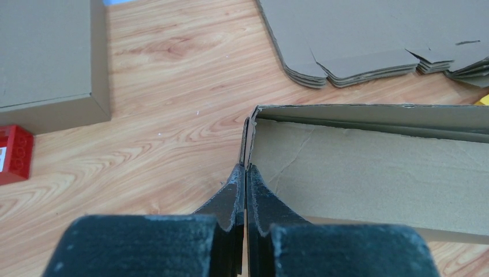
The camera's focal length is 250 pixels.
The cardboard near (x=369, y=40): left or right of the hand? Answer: Right.
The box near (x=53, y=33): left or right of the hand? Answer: Left.
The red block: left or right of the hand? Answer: Left.
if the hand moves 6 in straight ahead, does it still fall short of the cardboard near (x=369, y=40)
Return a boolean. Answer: True
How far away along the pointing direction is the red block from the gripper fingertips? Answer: 4.5 in.
